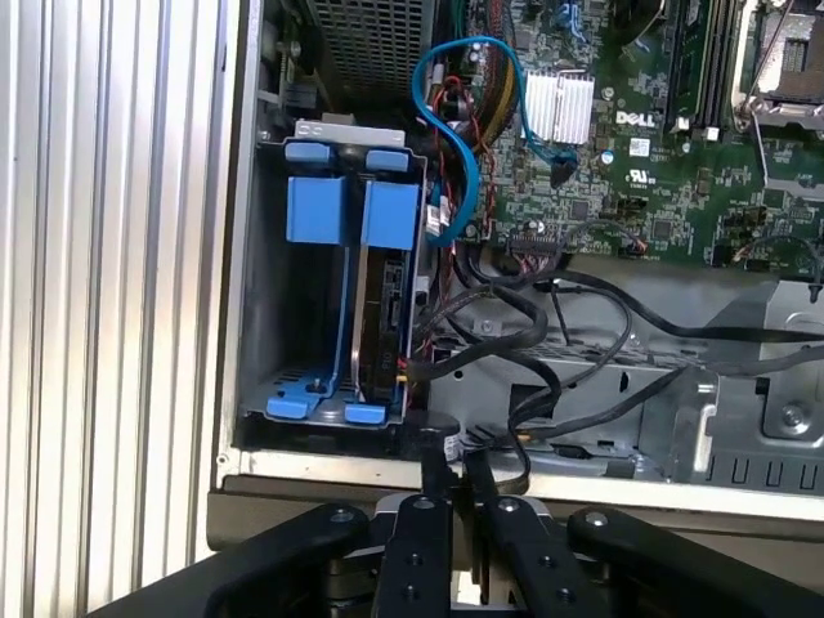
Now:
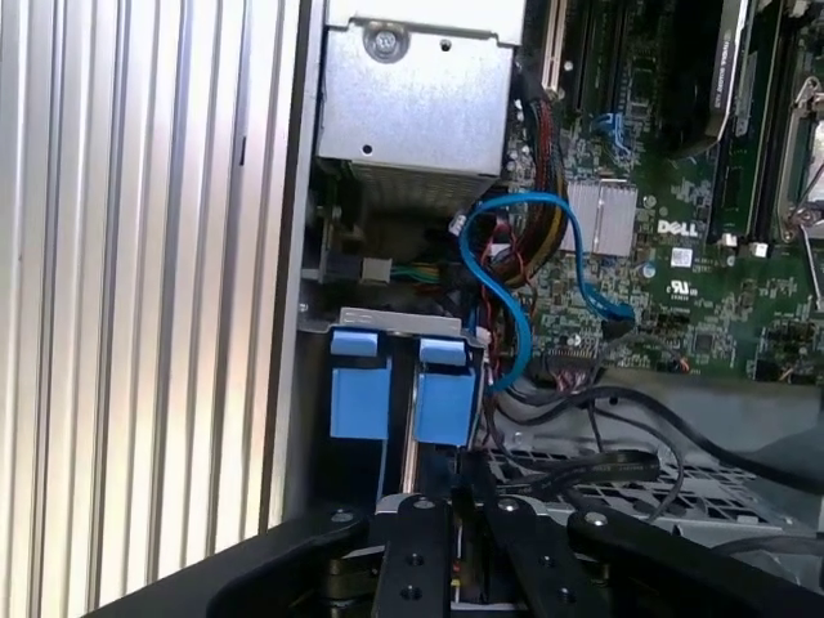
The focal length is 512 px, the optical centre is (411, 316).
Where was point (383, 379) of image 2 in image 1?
[334, 187]
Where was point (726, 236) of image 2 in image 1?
[679, 120]
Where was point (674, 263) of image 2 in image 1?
[632, 152]
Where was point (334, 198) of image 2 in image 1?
[292, 36]
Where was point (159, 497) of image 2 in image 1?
[147, 382]
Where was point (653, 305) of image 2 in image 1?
[613, 193]
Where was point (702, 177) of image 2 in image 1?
[658, 69]
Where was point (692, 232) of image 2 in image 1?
[649, 122]
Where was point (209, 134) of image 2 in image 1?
[192, 37]
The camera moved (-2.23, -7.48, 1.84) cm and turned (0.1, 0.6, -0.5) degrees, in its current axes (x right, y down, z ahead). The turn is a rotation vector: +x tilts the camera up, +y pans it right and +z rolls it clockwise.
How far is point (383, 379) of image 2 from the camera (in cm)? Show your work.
Match in image 1: (334, 187)
Lens distortion: small
Corrected for the turn = (334, 187) rotated by (-0.1, -0.6, 0.5) degrees = (330, 187)
Shift in y = 187 − 379 = -192 px
Pixels from centre = 187 − 316 = -129 px
Depth = (focal length × move down − pixels from centre × move ahead) / shift = (512 × (-7.48) − (-129) × 1.84) / (-192) = (-3829.76 − (-237.36)) / (-192) = -3592.4 / (-192) = 18.7 cm
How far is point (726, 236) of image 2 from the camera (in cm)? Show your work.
Match in image 1: (679, 120)
Lens distortion: small
Corrected for the turn = (679, 120) rotated by (-0.1, -0.6, 0.5) degrees = (674, 124)
Shift in y = 124 − 236 = -112 px
Pixels from centre = 124 − 316 = -192 px
Depth = (focal length × move down − pixels from centre × move ahead) / shift = (512 × (-7.48) − (-192) × 1.84) / (-112) = (-3829.76 − (-353.28)) / (-112) = -3476.48 / (-112) = 31.0 cm
